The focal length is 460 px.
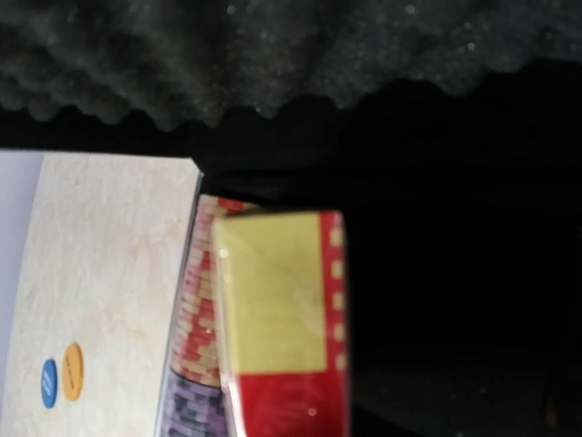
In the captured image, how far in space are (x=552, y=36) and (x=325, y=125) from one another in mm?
73

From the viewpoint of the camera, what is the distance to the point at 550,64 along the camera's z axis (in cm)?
8.1

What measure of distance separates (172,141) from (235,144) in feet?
0.099

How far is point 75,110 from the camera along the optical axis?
151mm

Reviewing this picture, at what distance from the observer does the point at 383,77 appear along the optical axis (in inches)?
4.06

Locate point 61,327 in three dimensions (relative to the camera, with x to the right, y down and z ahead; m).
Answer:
(-0.217, 0.105, 0.415)

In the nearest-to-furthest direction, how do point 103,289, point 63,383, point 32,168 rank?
point 103,289, point 63,383, point 32,168

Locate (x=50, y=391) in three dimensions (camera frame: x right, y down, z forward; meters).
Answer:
(-0.231, 0.168, 0.409)

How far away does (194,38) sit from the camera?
0.086 metres

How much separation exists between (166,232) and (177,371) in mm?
131

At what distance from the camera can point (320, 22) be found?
78 mm

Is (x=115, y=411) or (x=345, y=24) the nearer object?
(x=345, y=24)

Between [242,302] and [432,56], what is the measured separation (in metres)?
0.063

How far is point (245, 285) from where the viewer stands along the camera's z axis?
73 millimetres

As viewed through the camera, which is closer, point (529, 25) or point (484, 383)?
point (529, 25)

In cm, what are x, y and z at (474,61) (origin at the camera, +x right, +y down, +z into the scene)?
(3.8, -3.2, 8.7)

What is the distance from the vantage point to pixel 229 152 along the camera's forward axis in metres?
0.172

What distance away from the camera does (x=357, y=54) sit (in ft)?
0.303

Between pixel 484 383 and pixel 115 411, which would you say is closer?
pixel 484 383

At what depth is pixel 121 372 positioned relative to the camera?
0.300 meters

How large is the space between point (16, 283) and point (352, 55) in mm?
659

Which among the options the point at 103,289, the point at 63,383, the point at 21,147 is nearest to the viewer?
the point at 21,147

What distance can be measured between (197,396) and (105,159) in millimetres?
292
